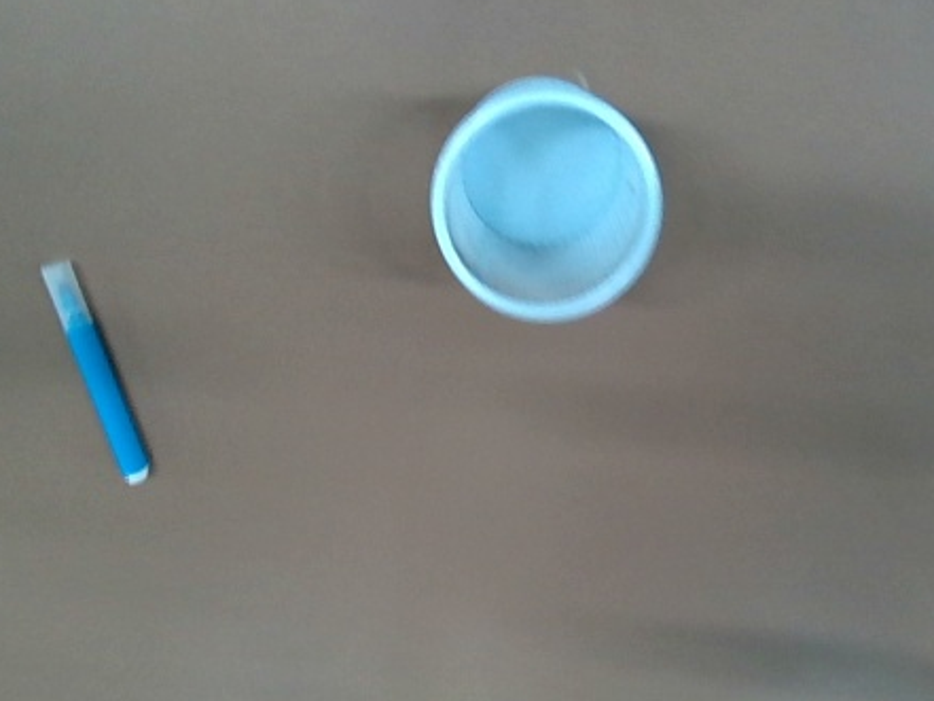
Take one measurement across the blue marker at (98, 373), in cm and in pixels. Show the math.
Real size ~ 13.2 cm
Endpoints: (54, 263), (141, 480)
Size in pixels = sqrt((141 - 54)**2 + (480 - 263)**2) = 234 px
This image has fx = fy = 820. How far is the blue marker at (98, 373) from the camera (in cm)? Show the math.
Depth = focal length * real size / size in pixels = 820 * 13.2 / 234 = 46.3 cm
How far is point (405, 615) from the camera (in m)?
0.545
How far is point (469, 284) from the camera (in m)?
0.334
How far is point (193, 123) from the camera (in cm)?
40.3
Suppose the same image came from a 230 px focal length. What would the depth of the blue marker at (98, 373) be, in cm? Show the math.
Depth = focal length * real size / size in pixels = 230 * 13.2 / 234 = 13.0 cm
